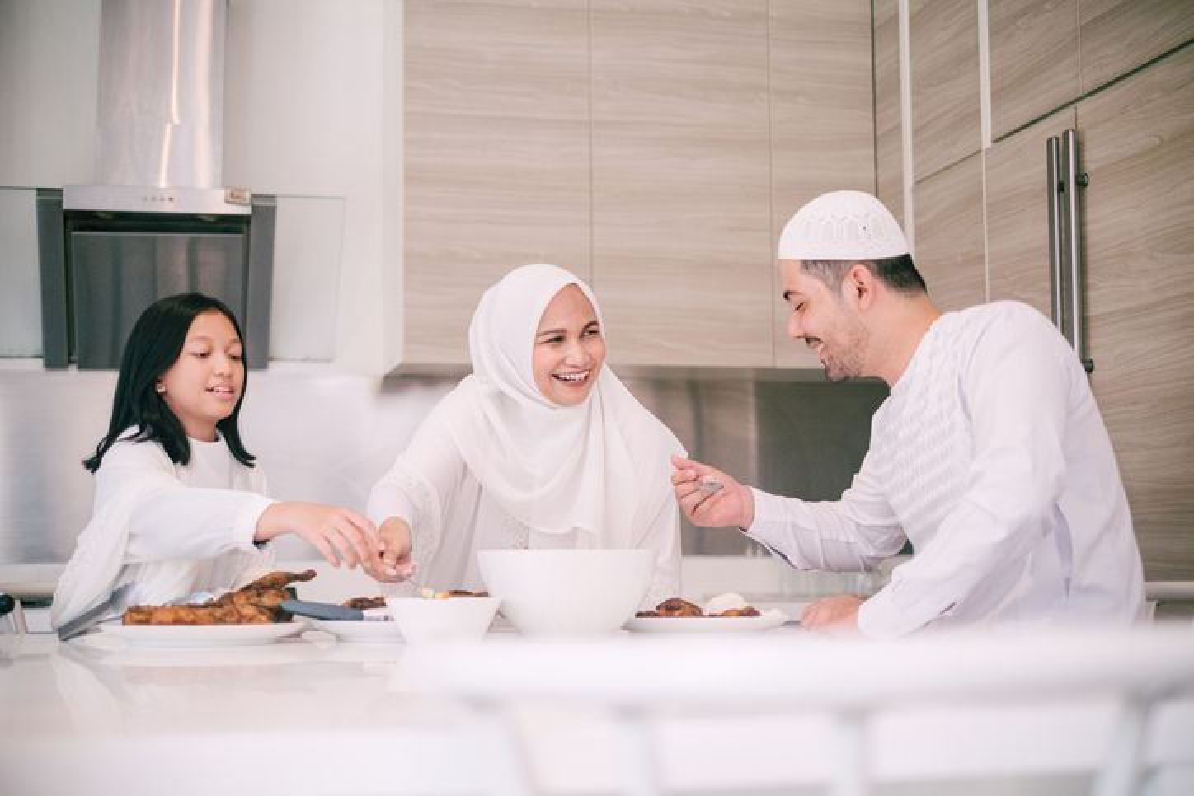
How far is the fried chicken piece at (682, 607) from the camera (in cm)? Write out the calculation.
Edges: (655, 608), (702, 608)
Actual span ≈ 5.7 cm
Span in pixels = 702 - 655 = 47 px
Focal length ≈ 1300 px
Distance from the camera = focal length * actual span / span in pixels = 1300 * 5.7 / 47 = 157.7 cm
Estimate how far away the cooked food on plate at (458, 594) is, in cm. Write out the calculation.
Edges: (419, 592), (489, 595)
Actual span ≈ 7.9 cm
Span in pixels = sqrt((489 - 419)^2 + (595 - 592)^2) = 70 px
Distance from the camera = focal length * actual span / span in pixels = 1300 * 7.9 / 70 = 146.7 cm
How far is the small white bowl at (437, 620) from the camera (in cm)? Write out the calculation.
Edges: (387, 609), (499, 607)
Actual span ≈ 11.6 cm
Span in pixels = sqrt((499 - 387)^2 + (609 - 607)^2) = 112 px
Distance from the camera = focal length * actual span / span in pixels = 1300 * 11.6 / 112 = 134.6 cm
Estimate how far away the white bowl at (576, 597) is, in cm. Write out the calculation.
Edges: (485, 587), (651, 587)
Actual span ≈ 17.4 cm
Span in pixels = 651 - 485 = 166 px
Distance from the camera = focal length * actual span / span in pixels = 1300 * 17.4 / 166 = 136.3 cm
